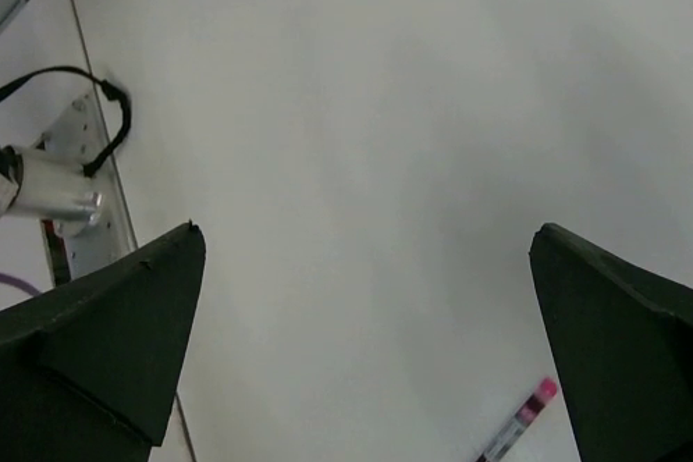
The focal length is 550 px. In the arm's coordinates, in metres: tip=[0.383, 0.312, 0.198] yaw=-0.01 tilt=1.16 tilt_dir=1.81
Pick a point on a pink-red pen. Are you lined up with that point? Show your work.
Pink-red pen: at (504, 439)
Going straight down, the gripper lands at: (547, 263)
Gap right in the picture ≈ -0.031 m
Gap up in the picture ≈ -0.098 m
Picture right, in the arm's axes = (cos(yaw), sin(yaw)) = (cos(-0.01), sin(-0.01)) = (1.000, -0.010)
Picture up, in the arm's axes = (-sin(yaw), cos(yaw)) = (0.010, 1.000)
Move = gap right × picture right + gap up × picture up = -0.031 × (1.000, -0.010) + (-0.098) × (0.010, 1.000) = (-0.032, -0.098) m
Goal = tip + move = (0.383, 0.312) + (-0.032, -0.098) = (0.351, 0.214) m
Length of the move = √((-0.032)² + (-0.098)²) = 0.103 m
Lined up (within 0.02 m)? 0.103 ≥ 0.02, so no
